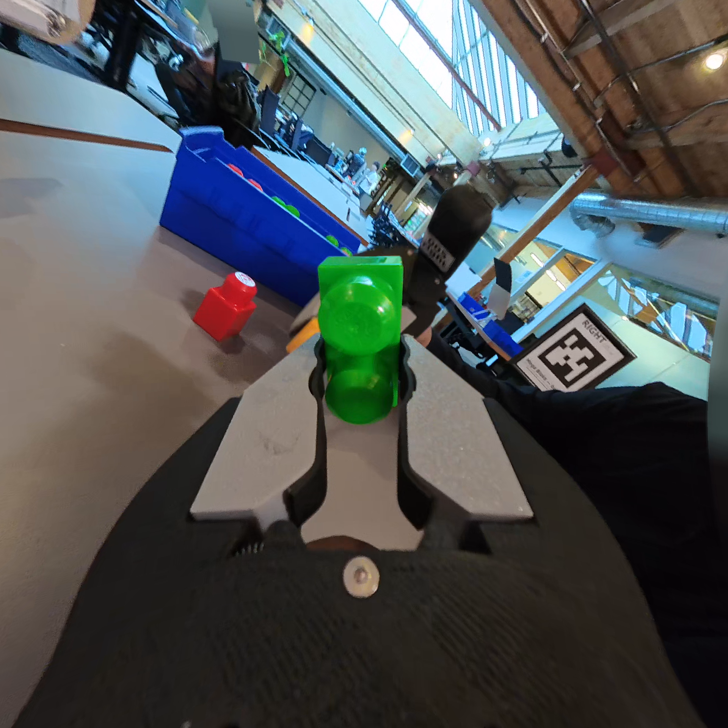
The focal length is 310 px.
Depth estimate for the blue bin at 244,220, please. I need it in inches. 14.1
Depth estimate for the long green block at 360,327, please. I need it in inches. 4.1
Depth estimate for the small red one-stud block at 226,305, please. I need it in inches. 10.3
Depth estimate for the point at 491,27, please. I need it in inches. 126.5
Depth estimate for the point at 137,217, please. I need it in inches. 13.2
Depth estimate for the point at 452,308, please. I need it in inches. 119.0
i need the depth for the point at 500,50
I need it in inches. 175.1
